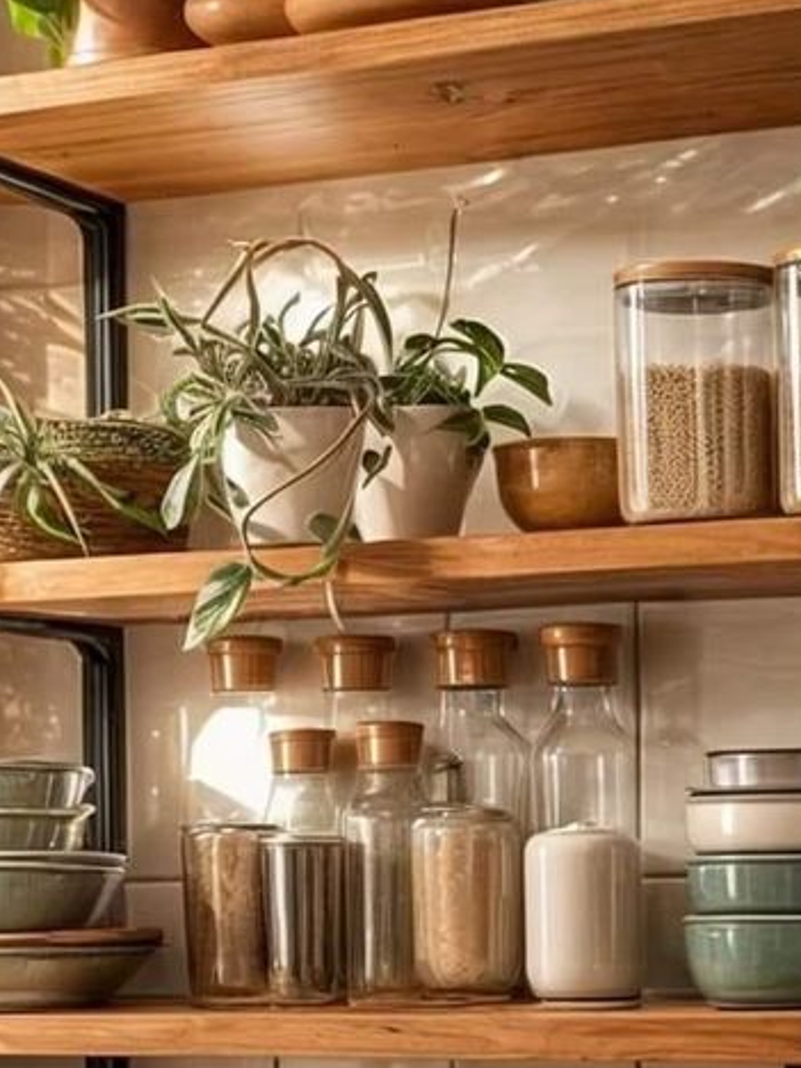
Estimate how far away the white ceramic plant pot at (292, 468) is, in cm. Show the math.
Endpoints: (220, 465), (363, 465)
True size ≈ 9.9 cm
Size in the image = 363 − 220 = 143 px
Focal length ≈ 3000 px
Depth = focal length × true size ÷ size in the image = 3000 × 9.9 ÷ 143 = 207.7 cm
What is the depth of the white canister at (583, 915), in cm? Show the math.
Endpoints: (583, 825), (582, 1004)
True size ≈ 12.3 cm
Size in the image = √((583 − 582)² + (1004 − 825)²) = 179 px
Depth = focal length × true size ÷ size in the image = 3000 × 12.3 ÷ 179 = 206.1 cm
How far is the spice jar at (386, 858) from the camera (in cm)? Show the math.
Endpoints: (386, 717), (374, 997)
True size ≈ 20.3 cm
Size in the image = √((386 − 374)² + (997 − 717)²) = 280 px
Depth = focal length × true size ÷ size in the image = 3000 × 20.3 ÷ 280 = 217.5 cm
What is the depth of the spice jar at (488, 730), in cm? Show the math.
Endpoints: (497, 628), (521, 835)
True size ≈ 15.4 cm
Size in the image = √((521 − 497)² + (835 − 628)²) = 208 px
Depth = focal length × true size ÷ size in the image = 3000 × 15.4 ÷ 208 = 222.1 cm
